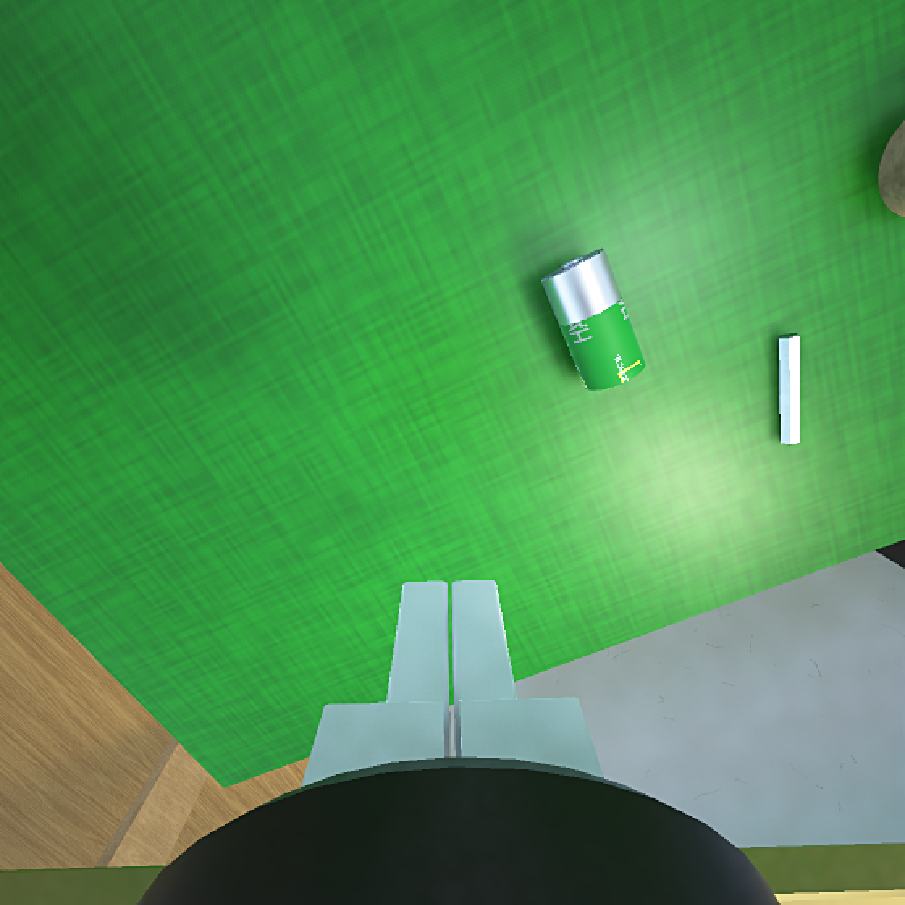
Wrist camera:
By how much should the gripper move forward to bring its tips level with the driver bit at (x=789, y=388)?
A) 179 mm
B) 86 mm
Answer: B
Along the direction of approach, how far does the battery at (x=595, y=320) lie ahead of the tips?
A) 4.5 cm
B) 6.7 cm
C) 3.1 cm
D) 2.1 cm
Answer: B
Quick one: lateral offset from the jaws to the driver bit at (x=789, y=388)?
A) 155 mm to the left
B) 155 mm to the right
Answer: B
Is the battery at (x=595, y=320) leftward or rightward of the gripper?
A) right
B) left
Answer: A
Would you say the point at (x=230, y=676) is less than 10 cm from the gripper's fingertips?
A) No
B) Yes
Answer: A
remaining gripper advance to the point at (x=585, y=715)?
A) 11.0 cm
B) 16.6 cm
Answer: B
